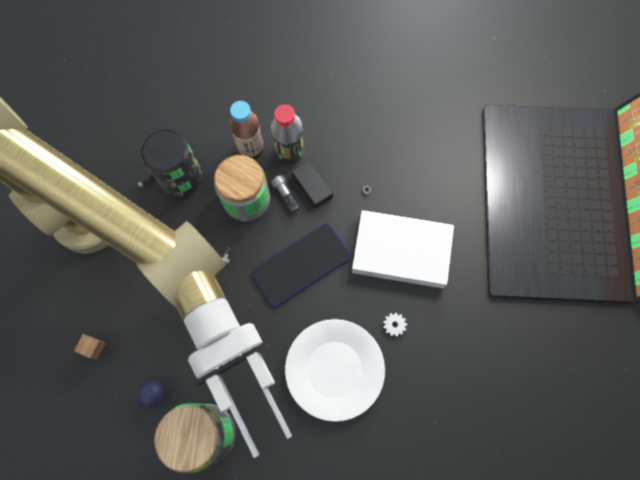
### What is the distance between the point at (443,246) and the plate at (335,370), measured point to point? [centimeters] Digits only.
26.4

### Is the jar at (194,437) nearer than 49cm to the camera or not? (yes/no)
no

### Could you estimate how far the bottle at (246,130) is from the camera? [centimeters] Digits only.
92.3

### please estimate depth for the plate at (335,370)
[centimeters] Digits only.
91.7

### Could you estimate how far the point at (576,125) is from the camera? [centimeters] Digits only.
102.4

